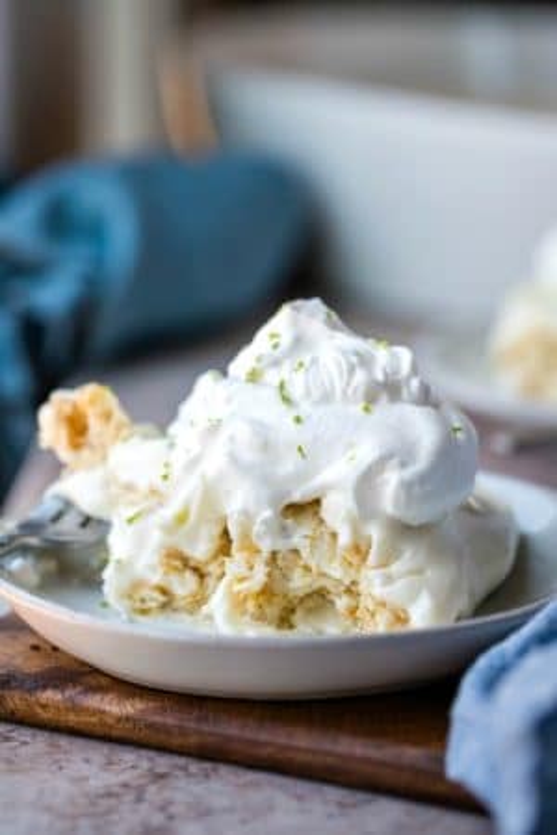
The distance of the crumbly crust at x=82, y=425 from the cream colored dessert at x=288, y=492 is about eleven centimetres.
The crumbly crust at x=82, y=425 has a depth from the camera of eighty-five centimetres.
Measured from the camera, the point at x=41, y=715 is seventy-seven centimetres away.
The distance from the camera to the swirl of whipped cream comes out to seventy-seven centimetres.
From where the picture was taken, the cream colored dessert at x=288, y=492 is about seventy-six centimetres away.
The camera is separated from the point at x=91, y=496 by eighty-three centimetres.
